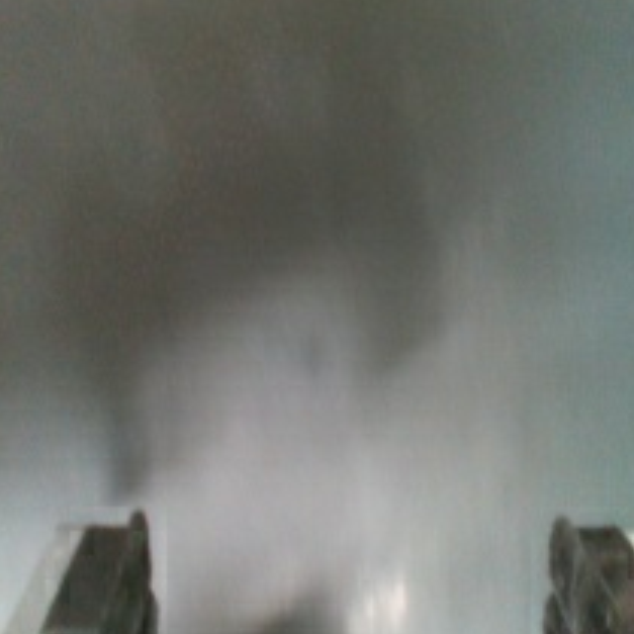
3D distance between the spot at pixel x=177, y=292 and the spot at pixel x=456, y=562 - 76 millimeters
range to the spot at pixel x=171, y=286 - 94 millimeters
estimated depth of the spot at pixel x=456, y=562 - 119 millimeters
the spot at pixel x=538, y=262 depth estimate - 118 millimeters
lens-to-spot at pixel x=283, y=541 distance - 106 millimeters
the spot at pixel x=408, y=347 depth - 110 millimeters
